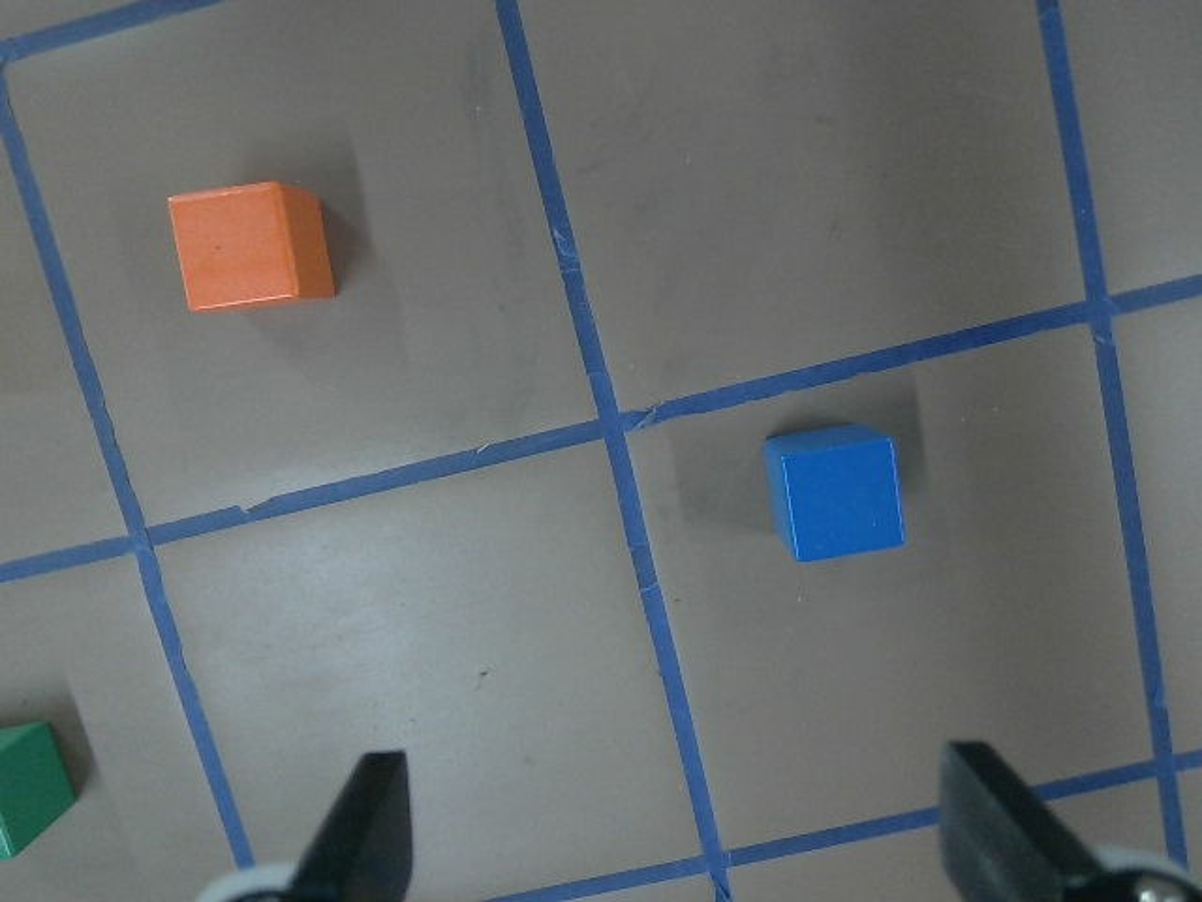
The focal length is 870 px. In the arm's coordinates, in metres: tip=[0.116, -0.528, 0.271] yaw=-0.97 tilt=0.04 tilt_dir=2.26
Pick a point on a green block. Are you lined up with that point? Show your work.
Green block: at (34, 788)
Where the gripper would land: (651, 514)
Offset right in the picture ~ -0.316 m
Offset up in the picture ~ -0.136 m
Picture right, in the arm's axes = (cos(yaw), sin(yaw)) = (cos(-0.97), sin(-0.97)) = (0.565, -0.825)
Picture up, in the arm's axes = (-sin(yaw), cos(yaw)) = (0.825, 0.565)
Move = offset right * picture right + offset up * picture up = -0.316 * (0.565, -0.825) + (-0.136) * (0.825, 0.565) = (-0.291, 0.184) m
Goal = tip + move = (0.116, -0.528) + (-0.291, 0.184) = (-0.175, -0.344) m
Distance to move = sqrt((-0.291)**2 + 0.184**2) = 0.344 m
Lined up (within 0.02 m)? 0.344 >= 0.02, so no
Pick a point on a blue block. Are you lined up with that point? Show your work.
Blue block: at (832, 478)
Where the gripper would land: (651, 514)
Offset right in the picture ~ 0.078 m
Offset up in the picture ~ 0.024 m
Picture right, in the arm's axes = (cos(yaw), sin(yaw)) = (cos(-0.97), sin(-0.97)) = (0.565, -0.825)
Picture up, in the arm's axes = (-sin(yaw), cos(yaw)) = (0.825, 0.565)
Move = offset right * picture right + offset up * picture up = 0.078 * (0.565, -0.825) + 0.024 * (0.825, 0.565) = (0.064, -0.051) m
Goal = tip + move = (0.116, -0.528) + (0.064, -0.051) = (0.180, -0.579) m
Distance to move = sqrt(0.064**2 + (-0.051)**2) = 0.082 m
Lined up (within 0.02 m)? 0.082 >= 0.02, so no
